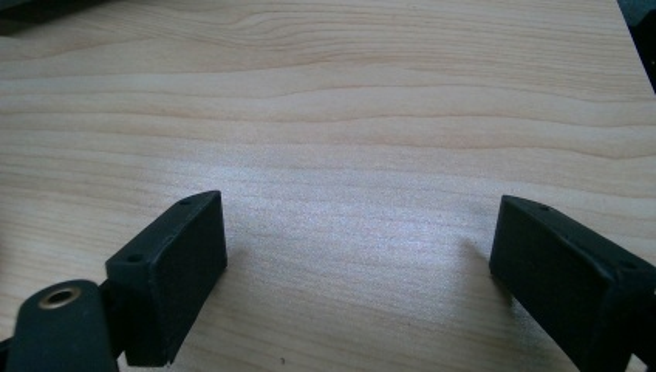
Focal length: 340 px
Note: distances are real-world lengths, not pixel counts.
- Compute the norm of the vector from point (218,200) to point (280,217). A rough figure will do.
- Roughly 2 centimetres.
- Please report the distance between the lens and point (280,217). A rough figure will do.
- About 9 centimetres.
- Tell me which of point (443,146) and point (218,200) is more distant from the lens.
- Point (443,146).
